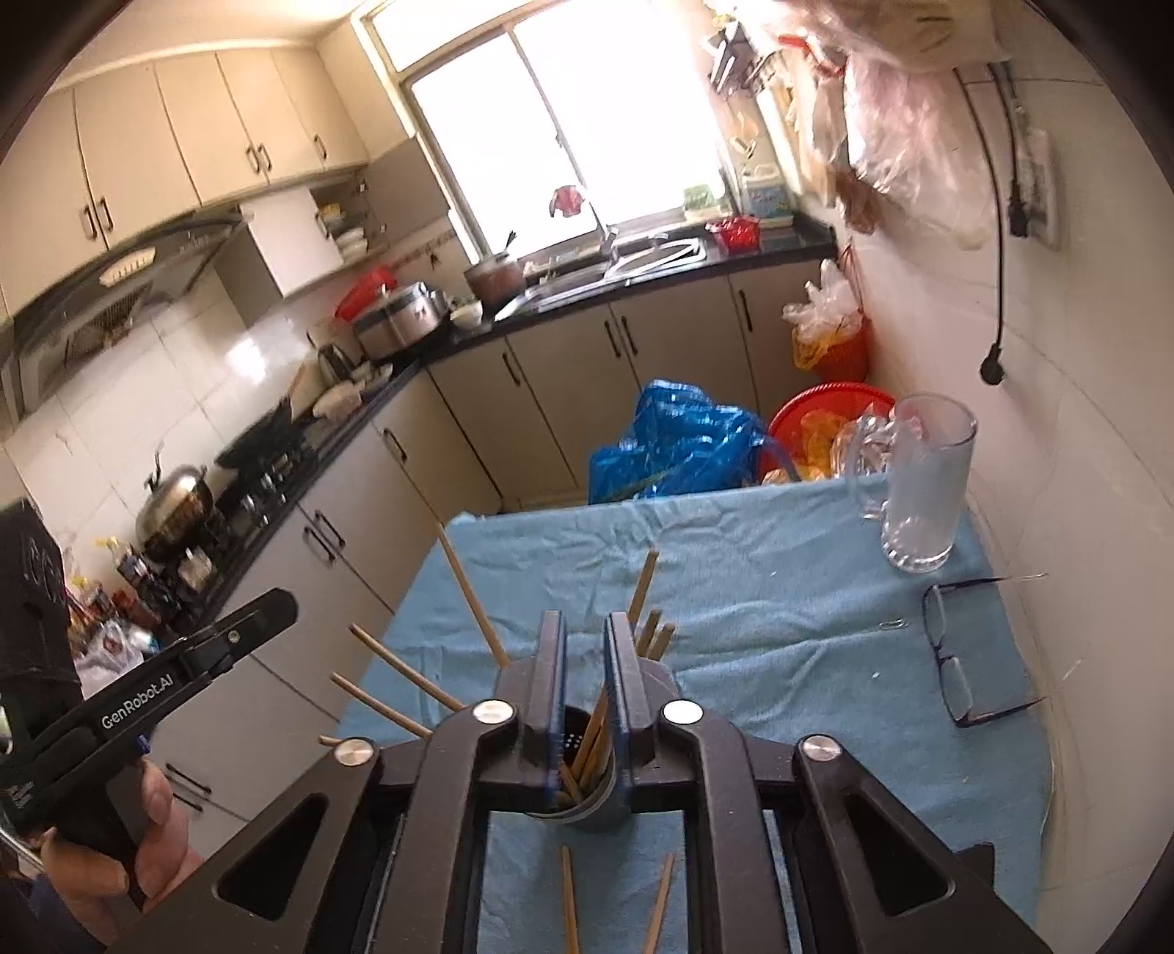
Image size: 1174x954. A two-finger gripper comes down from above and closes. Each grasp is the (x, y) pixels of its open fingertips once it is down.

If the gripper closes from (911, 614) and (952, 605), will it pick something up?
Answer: Yes

